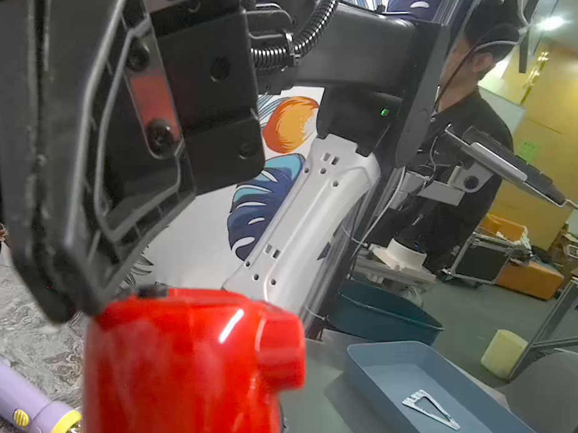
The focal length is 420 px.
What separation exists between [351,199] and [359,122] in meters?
0.07

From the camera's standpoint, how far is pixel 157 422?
0.06m

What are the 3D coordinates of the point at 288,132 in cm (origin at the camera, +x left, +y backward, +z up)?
(0.8, -69.9, 12.5)

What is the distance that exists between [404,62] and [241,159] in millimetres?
300

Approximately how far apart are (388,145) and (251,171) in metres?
0.32

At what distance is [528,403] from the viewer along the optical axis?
117.9 centimetres

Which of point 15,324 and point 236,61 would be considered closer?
point 236,61

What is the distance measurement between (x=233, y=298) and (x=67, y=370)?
0.47m

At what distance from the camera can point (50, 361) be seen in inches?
17.29

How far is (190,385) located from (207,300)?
14mm

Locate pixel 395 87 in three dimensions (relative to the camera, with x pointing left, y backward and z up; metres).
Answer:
(-0.087, -0.409, 0.106)

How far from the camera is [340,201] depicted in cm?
43.3

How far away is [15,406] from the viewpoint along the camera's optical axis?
0.33 meters

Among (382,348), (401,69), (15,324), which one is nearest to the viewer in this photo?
(401,69)

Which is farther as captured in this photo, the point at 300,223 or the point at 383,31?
the point at 300,223

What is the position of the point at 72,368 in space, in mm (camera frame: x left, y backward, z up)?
(256, -447, -170)

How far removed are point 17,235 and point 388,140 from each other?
1.391ft

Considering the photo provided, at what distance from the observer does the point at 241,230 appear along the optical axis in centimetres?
73.0

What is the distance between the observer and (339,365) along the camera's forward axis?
728mm

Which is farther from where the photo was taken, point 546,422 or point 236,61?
point 546,422

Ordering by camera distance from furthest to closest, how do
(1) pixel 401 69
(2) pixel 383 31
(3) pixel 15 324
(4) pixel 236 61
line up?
(3) pixel 15 324
(1) pixel 401 69
(2) pixel 383 31
(4) pixel 236 61

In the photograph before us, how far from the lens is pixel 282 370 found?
7.3 centimetres

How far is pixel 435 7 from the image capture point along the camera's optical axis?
694 mm
